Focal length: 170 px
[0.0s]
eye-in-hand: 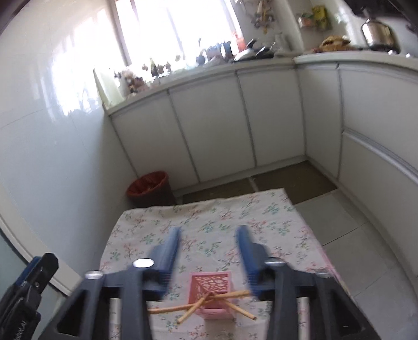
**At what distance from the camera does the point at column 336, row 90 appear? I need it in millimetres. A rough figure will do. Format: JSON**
{"result_mm": 599}

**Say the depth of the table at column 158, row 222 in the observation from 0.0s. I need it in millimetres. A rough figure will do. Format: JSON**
{"result_mm": 550}

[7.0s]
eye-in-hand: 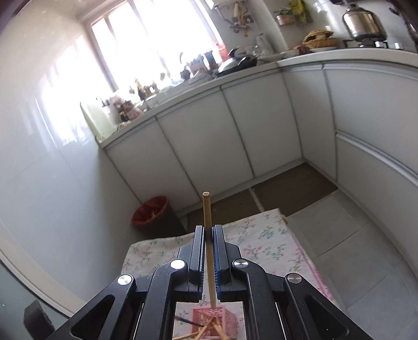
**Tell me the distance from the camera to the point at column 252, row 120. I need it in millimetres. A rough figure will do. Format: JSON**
{"result_mm": 989}

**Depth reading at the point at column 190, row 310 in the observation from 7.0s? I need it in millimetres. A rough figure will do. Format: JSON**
{"result_mm": 351}

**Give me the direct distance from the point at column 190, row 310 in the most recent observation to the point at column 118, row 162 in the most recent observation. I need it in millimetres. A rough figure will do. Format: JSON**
{"result_mm": 939}

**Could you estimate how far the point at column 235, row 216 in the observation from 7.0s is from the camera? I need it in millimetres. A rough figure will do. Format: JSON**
{"result_mm": 1053}

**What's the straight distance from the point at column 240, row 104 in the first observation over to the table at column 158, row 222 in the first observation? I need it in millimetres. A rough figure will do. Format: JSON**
{"result_mm": 781}

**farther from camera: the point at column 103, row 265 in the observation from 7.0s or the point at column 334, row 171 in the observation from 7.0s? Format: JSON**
{"result": "point at column 334, row 171 in the observation from 7.0s"}

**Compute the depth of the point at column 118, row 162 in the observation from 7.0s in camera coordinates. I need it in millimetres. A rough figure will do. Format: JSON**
{"result_mm": 993}

